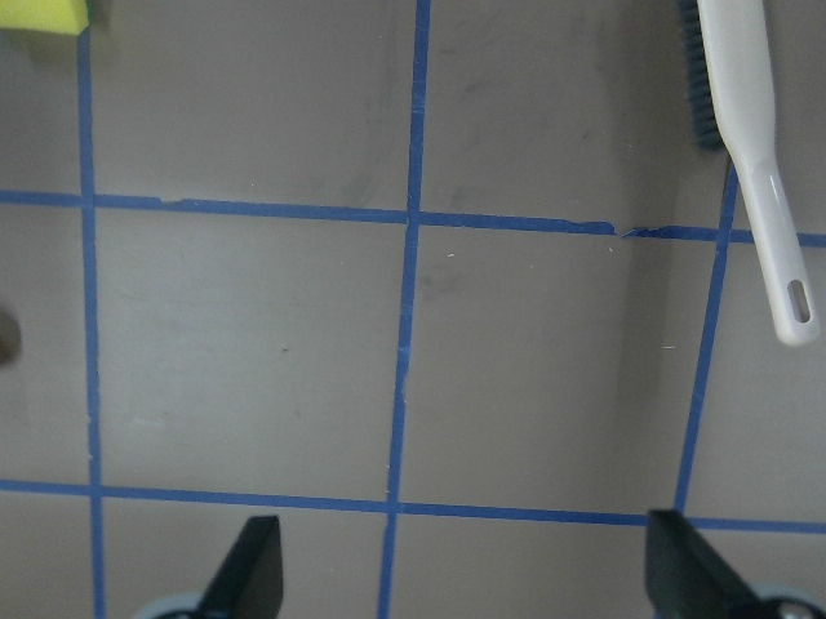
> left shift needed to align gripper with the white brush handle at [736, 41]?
no
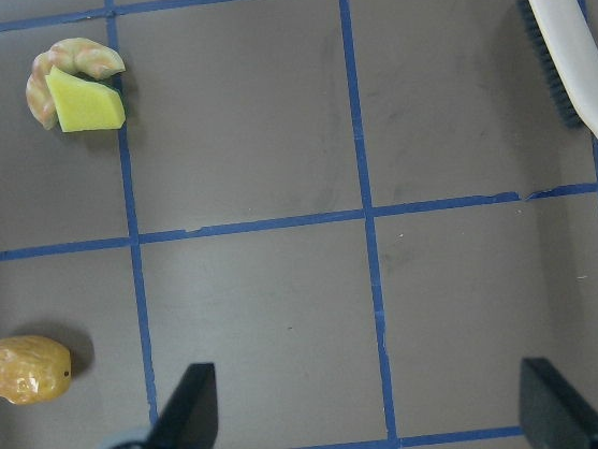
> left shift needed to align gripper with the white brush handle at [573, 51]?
no
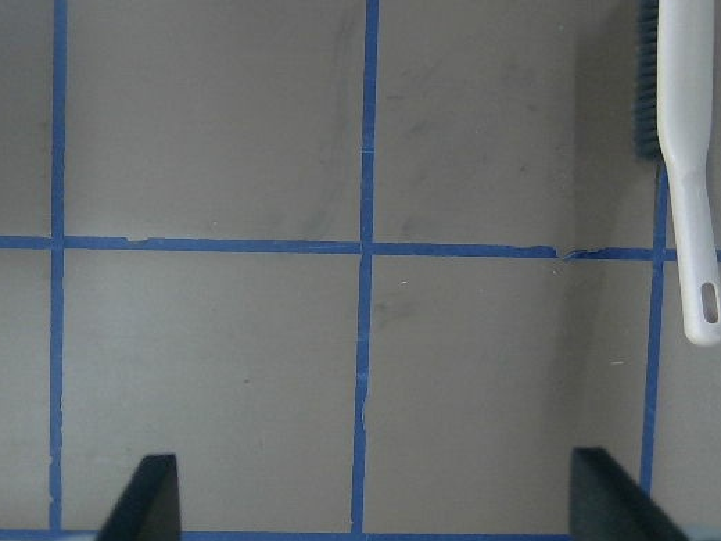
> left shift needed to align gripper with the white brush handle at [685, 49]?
no
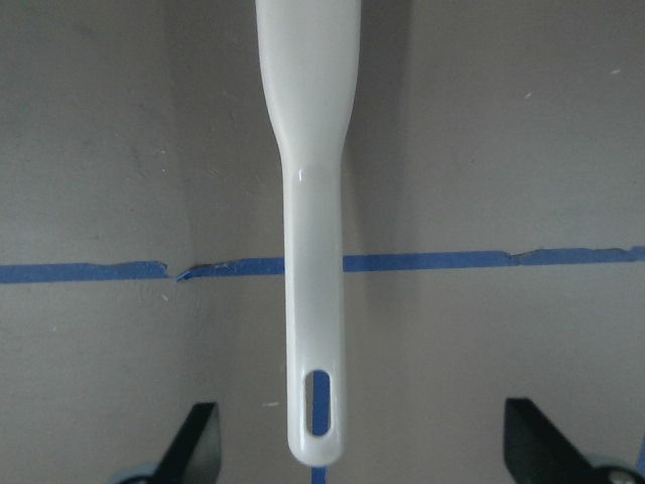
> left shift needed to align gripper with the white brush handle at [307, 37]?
yes
